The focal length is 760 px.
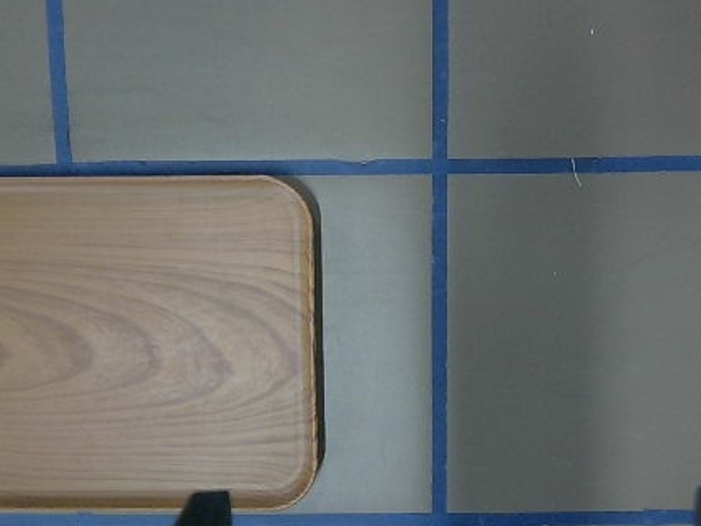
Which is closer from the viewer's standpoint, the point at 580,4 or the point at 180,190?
the point at 580,4

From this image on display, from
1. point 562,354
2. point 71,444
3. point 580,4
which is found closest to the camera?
point 580,4

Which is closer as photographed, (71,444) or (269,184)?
(269,184)

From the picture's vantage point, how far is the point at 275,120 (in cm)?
48.8

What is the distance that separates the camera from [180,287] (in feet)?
1.664

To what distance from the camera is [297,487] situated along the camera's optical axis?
1.708ft

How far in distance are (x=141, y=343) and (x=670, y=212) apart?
0.356 meters

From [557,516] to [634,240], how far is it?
0.639 ft

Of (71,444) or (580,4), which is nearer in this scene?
(580,4)

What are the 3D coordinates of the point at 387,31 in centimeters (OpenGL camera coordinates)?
(2.3, 14.6, -47.4)

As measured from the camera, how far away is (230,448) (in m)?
0.521

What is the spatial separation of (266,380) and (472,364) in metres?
0.137

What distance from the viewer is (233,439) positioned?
20.47 inches

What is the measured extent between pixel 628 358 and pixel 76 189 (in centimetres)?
37.7

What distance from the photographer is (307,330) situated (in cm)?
50.5

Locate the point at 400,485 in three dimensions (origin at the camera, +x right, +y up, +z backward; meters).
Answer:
(0.034, -0.151, -0.519)

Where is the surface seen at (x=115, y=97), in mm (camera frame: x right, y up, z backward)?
(-150, 106, -493)

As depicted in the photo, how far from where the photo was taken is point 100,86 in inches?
19.39

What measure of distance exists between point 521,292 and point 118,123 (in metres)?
0.282

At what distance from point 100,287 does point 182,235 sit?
0.213ft

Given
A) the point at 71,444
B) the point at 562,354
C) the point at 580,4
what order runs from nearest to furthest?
the point at 580,4 → the point at 562,354 → the point at 71,444

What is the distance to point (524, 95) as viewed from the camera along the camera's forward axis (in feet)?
1.555

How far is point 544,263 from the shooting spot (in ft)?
1.604
